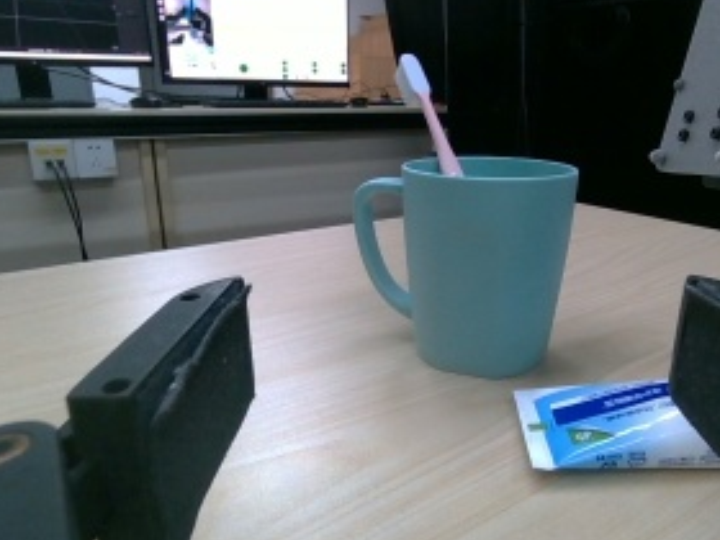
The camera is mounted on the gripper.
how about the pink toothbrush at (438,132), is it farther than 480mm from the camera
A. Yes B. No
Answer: B
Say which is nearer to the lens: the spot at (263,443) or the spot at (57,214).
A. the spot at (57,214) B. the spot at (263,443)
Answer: B
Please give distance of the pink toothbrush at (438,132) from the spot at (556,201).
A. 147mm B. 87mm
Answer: B
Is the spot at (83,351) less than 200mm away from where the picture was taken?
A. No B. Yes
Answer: A
